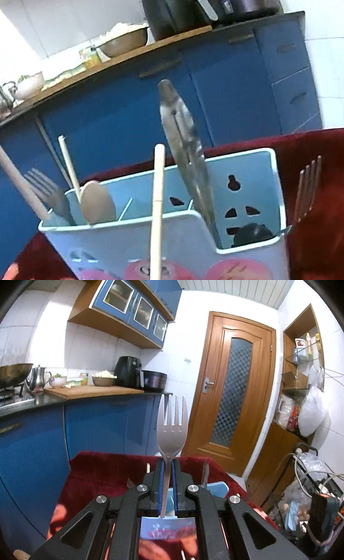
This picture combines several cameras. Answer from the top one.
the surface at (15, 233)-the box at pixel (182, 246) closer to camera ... The box at pixel (182, 246).
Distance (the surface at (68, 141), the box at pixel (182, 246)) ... 23.7 in.
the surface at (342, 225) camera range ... 10.1 in.
